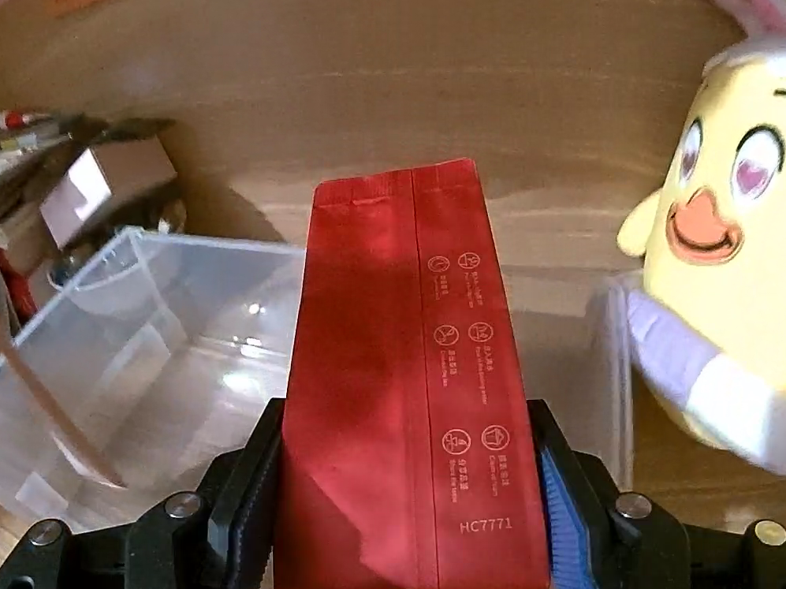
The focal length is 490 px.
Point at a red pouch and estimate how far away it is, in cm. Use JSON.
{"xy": [410, 513], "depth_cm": 8.6}
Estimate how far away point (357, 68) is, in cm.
25.1
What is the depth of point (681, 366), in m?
0.14
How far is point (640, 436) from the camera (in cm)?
20.4
